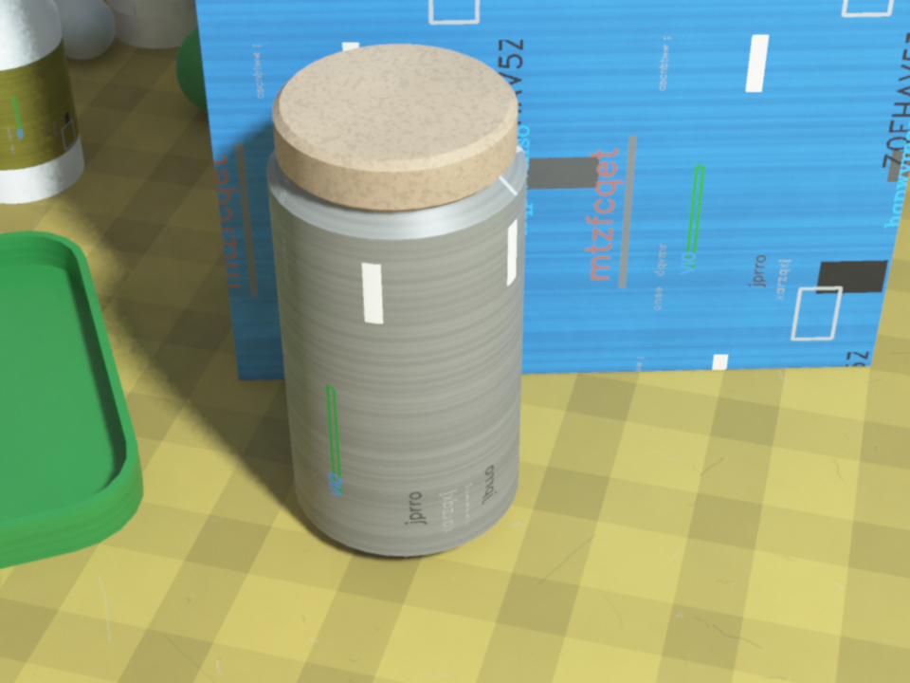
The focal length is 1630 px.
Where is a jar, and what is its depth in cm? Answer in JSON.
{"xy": [400, 293], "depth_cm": 41.4}
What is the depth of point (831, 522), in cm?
49.1
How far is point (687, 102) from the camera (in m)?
0.483
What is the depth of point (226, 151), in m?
0.489
